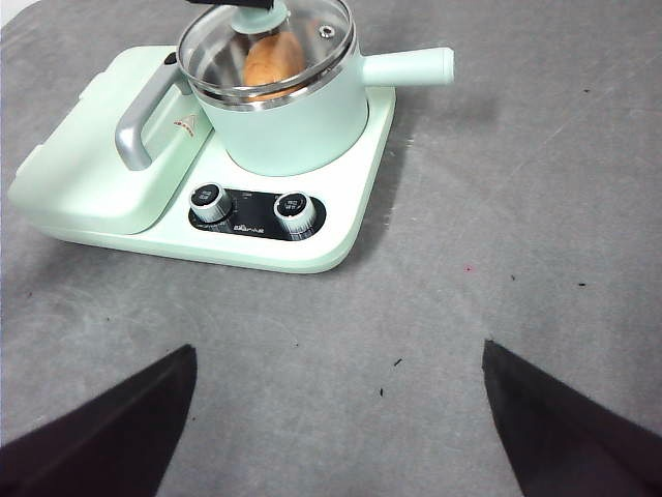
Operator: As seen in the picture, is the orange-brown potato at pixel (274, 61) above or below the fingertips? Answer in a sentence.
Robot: The orange-brown potato at pixel (274, 61) appears above the fingertips in the picture.
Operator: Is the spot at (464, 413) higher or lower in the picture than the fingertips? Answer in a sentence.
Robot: In the picture, the spot at (464, 413) appears lower than the fingertips.
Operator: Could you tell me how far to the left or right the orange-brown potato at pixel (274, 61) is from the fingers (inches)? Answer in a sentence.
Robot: Laterally, the orange-brown potato at pixel (274, 61) lies away from the gripper tips by 2.2 in left.
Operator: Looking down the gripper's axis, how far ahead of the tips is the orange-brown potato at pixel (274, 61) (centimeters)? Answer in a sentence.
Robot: The remaining forward travel before the fingers are even with the orange-brown potato at pixel (274, 61) is 33.9 cm.
